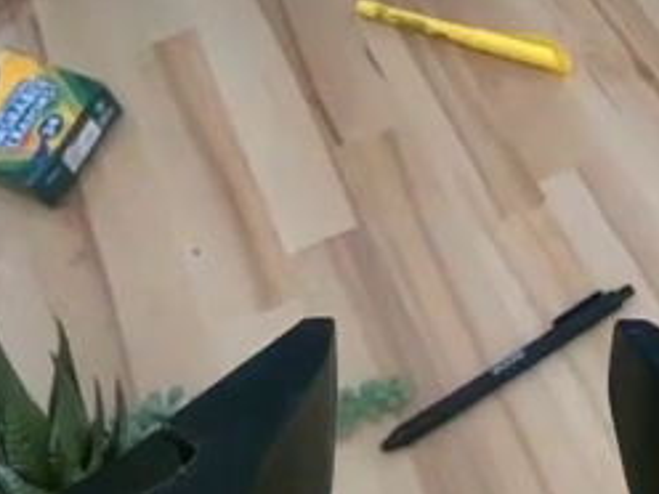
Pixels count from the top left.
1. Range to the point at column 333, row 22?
53.2 cm or so.
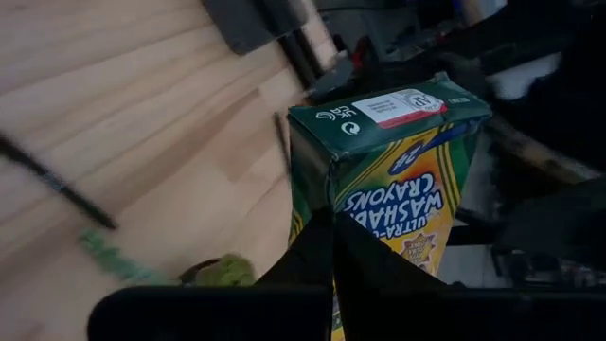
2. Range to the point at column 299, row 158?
11.0 cm or so.
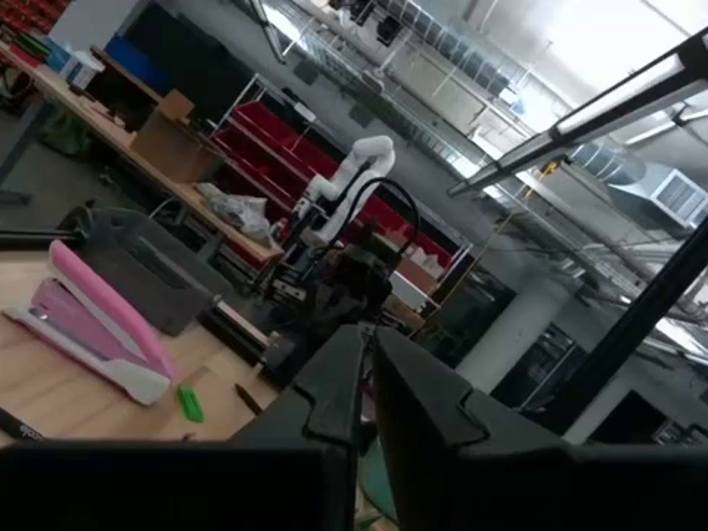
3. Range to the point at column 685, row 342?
469.1 cm or so.
